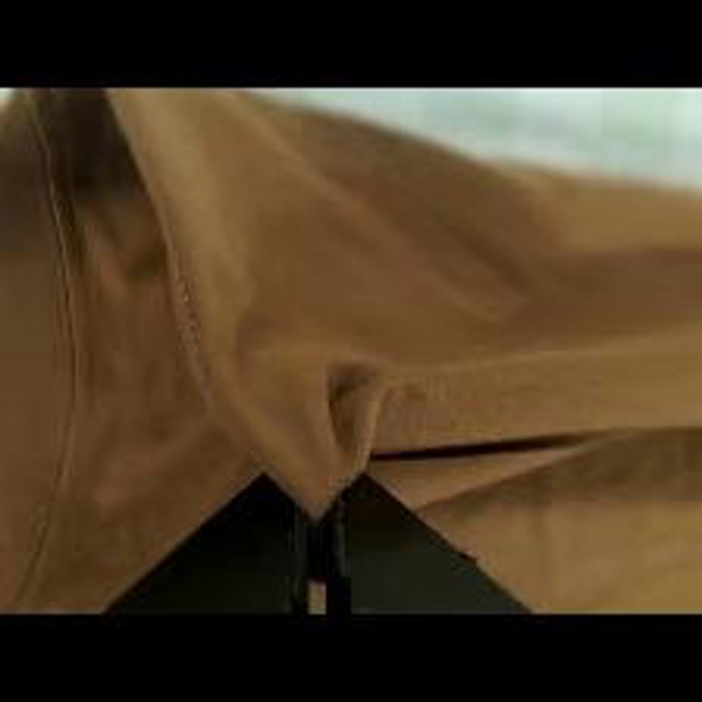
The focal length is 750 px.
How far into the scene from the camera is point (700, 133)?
0.934 ft

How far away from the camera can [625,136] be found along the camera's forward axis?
27.1cm

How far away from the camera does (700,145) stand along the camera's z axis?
0.936 ft

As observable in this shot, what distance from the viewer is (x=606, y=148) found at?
0.27 m

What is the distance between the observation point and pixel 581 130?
26.2 centimetres
